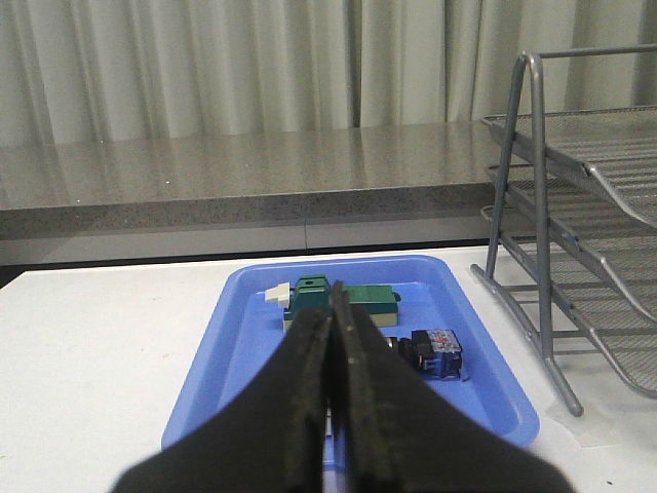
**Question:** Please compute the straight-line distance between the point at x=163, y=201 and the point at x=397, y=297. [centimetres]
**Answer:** 36.6

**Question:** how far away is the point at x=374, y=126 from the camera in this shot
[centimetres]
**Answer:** 121.2

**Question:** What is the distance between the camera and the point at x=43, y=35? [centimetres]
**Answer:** 113.5

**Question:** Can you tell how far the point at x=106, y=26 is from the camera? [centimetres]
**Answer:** 114.0

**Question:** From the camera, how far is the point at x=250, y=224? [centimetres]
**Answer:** 72.3

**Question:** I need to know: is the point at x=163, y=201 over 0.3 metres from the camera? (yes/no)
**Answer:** yes

